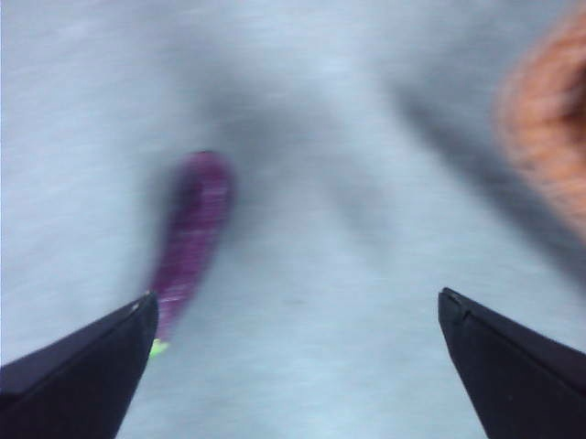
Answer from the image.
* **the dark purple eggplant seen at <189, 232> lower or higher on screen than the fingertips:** Higher.
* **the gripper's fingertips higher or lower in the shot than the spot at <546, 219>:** Lower.
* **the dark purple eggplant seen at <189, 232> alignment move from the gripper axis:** 0.080m left, then 0.043m down.
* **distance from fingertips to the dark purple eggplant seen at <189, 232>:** 0.189m.
